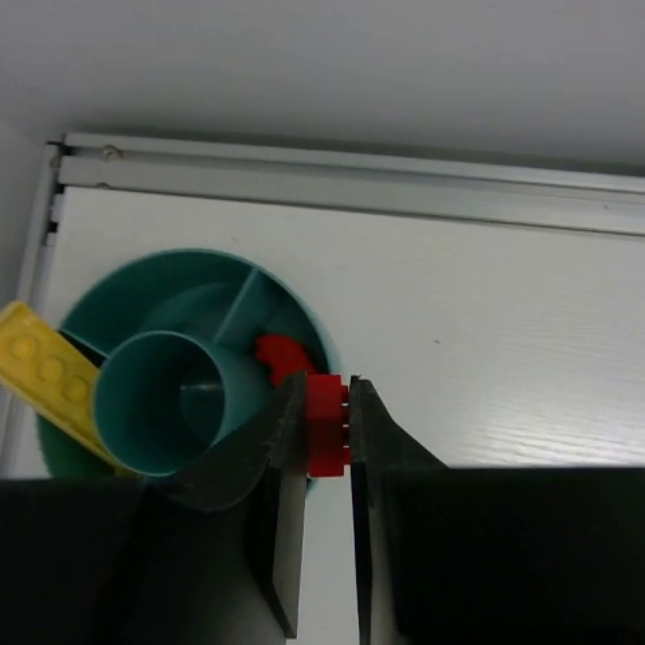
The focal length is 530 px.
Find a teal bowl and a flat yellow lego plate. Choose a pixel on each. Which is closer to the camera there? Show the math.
Teal bowl: at (168, 269), depth: about 28.1 cm
Flat yellow lego plate: at (34, 360), depth: about 24.4 cm
Depths: 24.4 < 28.1
Closer: flat yellow lego plate
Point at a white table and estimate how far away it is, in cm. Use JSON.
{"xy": [565, 336], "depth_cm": 33.2}
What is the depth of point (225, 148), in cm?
38.1
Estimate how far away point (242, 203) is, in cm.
35.9
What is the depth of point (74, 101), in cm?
37.4
